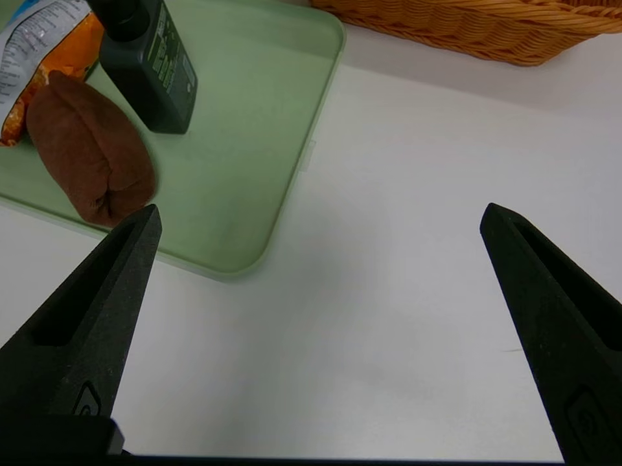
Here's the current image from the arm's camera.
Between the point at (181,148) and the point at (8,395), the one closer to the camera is the point at (8,395).
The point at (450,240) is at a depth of 33.9 centimeters.
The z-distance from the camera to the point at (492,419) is 30.1 centimeters.
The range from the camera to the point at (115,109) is 33.4 centimeters.
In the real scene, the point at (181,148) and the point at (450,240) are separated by 24.1 centimeters, point to point.
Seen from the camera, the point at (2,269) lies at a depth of 34.0 centimeters.
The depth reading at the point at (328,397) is 30.7 centimeters.
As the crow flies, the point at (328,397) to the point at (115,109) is 28.3 centimeters.
